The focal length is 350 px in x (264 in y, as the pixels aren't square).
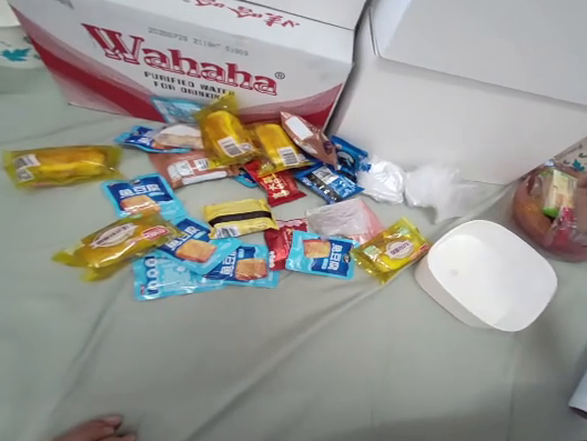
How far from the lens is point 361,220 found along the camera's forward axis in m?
0.448

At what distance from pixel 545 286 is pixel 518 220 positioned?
151mm

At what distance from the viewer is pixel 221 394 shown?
0.348 m

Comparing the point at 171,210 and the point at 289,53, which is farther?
the point at 171,210

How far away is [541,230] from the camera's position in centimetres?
49.8

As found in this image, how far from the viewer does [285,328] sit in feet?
1.270

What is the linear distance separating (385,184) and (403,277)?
183 mm

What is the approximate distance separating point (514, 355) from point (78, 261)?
523mm

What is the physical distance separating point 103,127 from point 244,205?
0.235 meters

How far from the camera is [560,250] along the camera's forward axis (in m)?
0.483

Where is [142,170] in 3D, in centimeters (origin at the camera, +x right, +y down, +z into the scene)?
(-18.5, -8.3, 48.0)

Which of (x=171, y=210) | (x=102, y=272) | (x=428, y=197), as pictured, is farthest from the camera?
(x=428, y=197)

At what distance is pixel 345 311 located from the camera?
1.334 ft

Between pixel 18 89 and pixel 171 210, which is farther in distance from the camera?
pixel 18 89

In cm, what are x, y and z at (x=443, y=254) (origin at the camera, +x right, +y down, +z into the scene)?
(21.9, 6.5, 48.0)

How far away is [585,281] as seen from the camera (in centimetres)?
50.1

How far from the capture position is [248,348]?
0.375m

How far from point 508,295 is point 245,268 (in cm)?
35.1

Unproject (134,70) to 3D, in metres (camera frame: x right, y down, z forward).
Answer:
(-0.178, -0.227, 0.440)

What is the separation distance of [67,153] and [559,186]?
0.675 metres

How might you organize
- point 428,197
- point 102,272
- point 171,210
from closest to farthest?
point 102,272, point 171,210, point 428,197

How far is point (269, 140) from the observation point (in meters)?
0.449

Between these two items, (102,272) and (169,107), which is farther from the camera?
(169,107)
